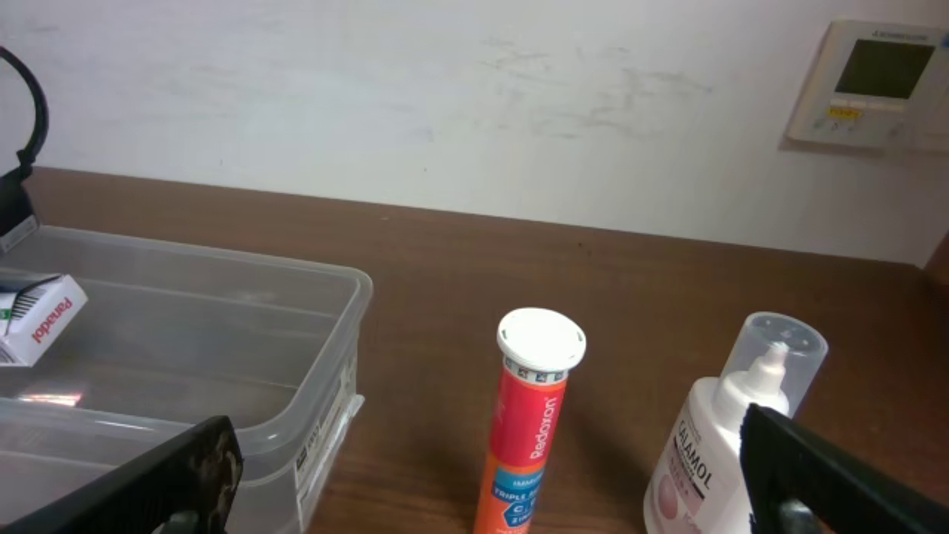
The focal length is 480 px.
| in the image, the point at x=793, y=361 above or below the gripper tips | Above |
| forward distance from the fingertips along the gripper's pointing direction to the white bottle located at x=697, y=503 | 3.2in |
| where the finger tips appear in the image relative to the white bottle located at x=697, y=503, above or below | Above |
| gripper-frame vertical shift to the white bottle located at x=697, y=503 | Down 4.7in |
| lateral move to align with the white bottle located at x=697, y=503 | Right 4.1in |
